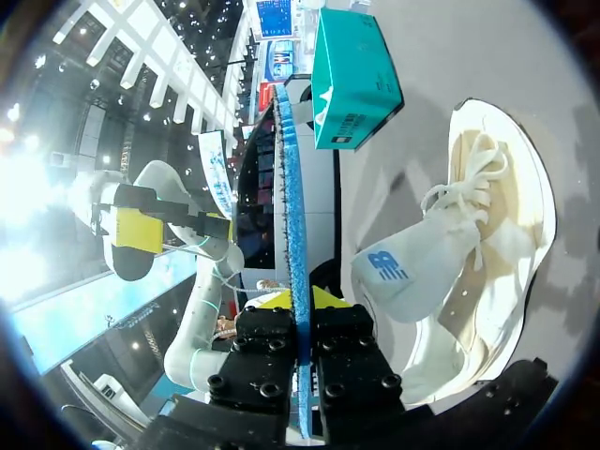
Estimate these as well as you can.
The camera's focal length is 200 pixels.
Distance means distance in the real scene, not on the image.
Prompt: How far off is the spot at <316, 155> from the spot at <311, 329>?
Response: 2.63m

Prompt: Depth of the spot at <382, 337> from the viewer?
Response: 0.41m

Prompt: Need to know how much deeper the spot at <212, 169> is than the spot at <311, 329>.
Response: 5.90m

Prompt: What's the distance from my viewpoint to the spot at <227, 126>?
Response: 6.51m

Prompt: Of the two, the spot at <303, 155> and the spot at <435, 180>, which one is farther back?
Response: The spot at <303, 155>

